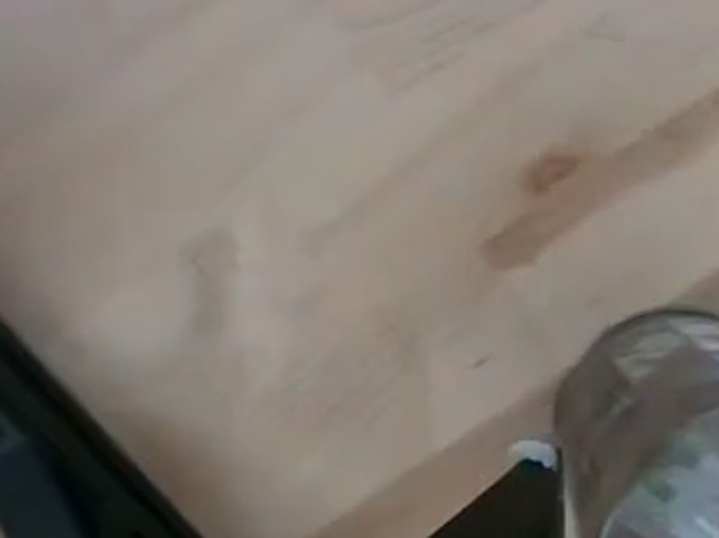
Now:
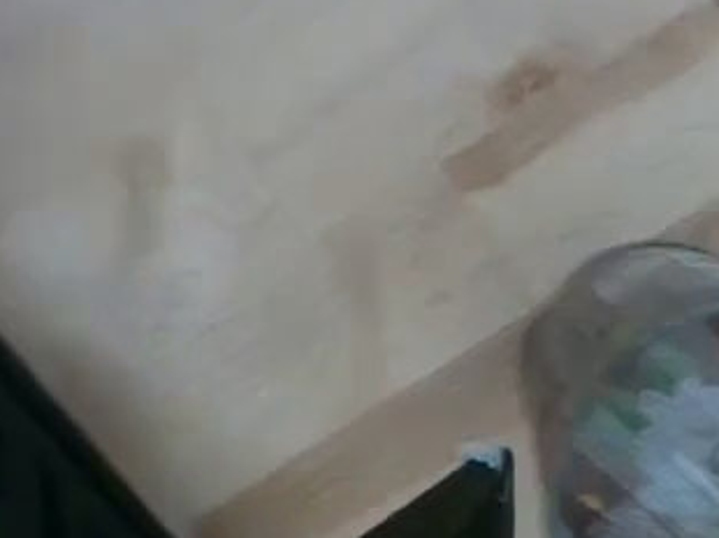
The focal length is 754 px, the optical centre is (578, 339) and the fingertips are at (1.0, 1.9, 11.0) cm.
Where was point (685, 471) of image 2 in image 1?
[706, 532]
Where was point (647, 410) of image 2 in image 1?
[674, 483]
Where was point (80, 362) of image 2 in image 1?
[158, 432]
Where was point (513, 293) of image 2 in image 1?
[546, 354]
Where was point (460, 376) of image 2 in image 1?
[501, 430]
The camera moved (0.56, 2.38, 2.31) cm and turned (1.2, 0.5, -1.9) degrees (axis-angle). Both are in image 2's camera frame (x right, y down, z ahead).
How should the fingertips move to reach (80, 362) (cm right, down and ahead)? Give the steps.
Same point in image 1: (158, 432)
Lens distortion: small
With the camera's turn undone = (158, 432) rotated by (-1.2, -0.5, 1.9) degrees = (145, 434)
Disparity in y = 434 - 362 = 72 px
Pixels from centre = 434 - 339 = 95 px
Depth = (focal length * move down - pixels from centre * move ahead) / disparity = (754 * 2.38 - 95 * 2.31) / 72 = (1794.52 - 219.45) / 72 = 1575.07 / 72 = 21.9 cm
Right of the camera: about -14.7 cm
Down from the camera: about 0.7 cm
From the fingertips = (right, down, depth) - fingertips = (-14.7, 0.7, 21.9) - (1.0, 1.9, 11.0) = (-15.7, -1.2, 10.9) cm
Between the fingers? no
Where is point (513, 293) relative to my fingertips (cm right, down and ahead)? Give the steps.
Same point in image 1: (546, 354)
Lens distortion: small
With the camera's turn undone = (546, 354) rotated by (-1.2, -0.5, 1.9) degrees = (539, 369)
Disparity in y = 369 - 293 = 76 px
Pixels from centre = 369 - 339 = 30 px
Depth = (focal length * move down - pixels from centre * move ahead) / disparity = (754 * 2.38 - 30 * 2.31) / 76 = (1794.52 - 69.3) / 76 = 1725.22 / 76 = 22.7 cm
Right of the camera = (x - centre x) * depth / focal length = (513 - 578) * 22.7 / 754 = -2.0 cm
Down from the camera = (y - centre y) * depth / focal length = (293 - 339) * 22.7 / 754 = -1.4 cm
From the fingertips = (right, down, depth) - fingertips = (-2.0, -1.4, 22.7) - (1.0, 1.9, 11.0) = (-3.0, -3.3, 11.7) cm
Between the fingers? no
